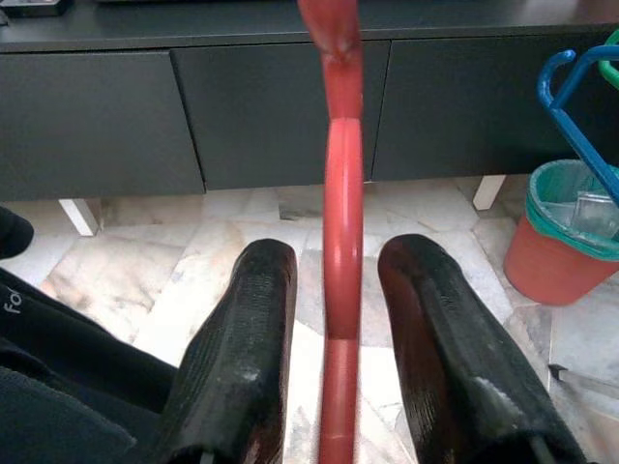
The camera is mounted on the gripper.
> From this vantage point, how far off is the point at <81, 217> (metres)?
1.004 m.
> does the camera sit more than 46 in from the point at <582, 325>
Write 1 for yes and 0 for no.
0
